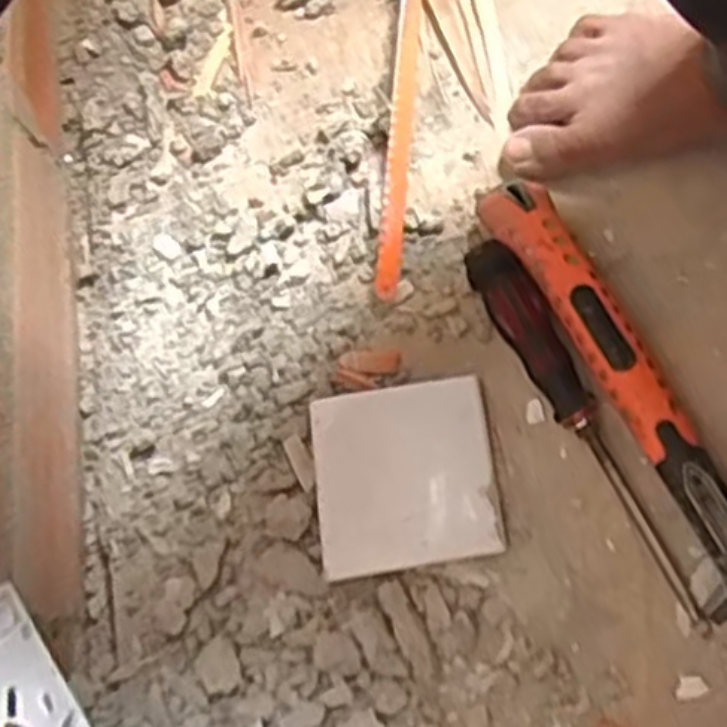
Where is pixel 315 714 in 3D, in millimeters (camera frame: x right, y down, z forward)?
(-19, 152, 463)

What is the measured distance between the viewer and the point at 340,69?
55.9 centimetres

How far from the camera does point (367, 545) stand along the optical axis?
0.47 meters

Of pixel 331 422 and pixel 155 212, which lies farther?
pixel 155 212

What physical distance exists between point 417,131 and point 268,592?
252mm

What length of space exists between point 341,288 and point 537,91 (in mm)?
153

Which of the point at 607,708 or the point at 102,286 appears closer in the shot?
the point at 607,708

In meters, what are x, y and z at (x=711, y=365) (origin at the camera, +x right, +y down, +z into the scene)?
(0.176, 0.001, 0.480)

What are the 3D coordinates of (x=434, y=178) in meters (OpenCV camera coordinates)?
(0.039, -0.104, 0.532)

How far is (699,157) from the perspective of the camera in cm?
51.5

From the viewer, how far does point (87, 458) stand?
523 millimetres

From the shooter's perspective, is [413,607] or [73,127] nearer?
[413,607]

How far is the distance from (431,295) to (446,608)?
0.15m

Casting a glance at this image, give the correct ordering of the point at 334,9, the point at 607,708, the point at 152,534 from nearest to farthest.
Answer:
the point at 607,708 < the point at 152,534 < the point at 334,9

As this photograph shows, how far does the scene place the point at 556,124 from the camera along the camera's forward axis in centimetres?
51.4

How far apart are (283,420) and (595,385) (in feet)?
0.51

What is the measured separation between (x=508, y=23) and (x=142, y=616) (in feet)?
1.21

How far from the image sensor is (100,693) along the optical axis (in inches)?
19.19

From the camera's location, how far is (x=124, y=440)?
514mm

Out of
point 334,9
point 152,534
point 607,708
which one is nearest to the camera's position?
point 607,708

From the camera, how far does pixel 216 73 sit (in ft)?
1.85

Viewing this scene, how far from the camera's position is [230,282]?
0.53 m

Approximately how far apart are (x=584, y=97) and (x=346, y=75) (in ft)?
0.47
